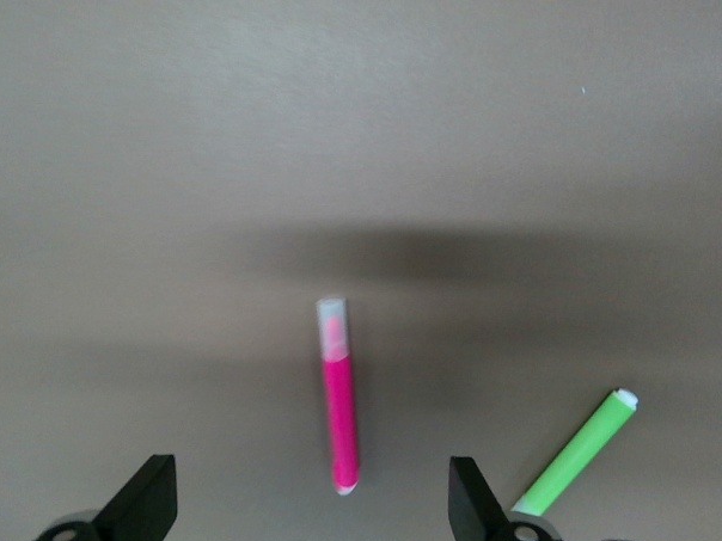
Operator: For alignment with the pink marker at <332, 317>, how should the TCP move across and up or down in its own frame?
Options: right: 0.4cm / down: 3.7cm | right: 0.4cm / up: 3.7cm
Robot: right: 0.4cm / up: 3.7cm
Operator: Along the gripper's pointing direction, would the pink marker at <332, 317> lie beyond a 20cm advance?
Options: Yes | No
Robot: No
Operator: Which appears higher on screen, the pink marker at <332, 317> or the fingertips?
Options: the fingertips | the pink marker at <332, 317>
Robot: the pink marker at <332, 317>
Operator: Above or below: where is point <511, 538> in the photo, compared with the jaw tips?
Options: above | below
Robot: below
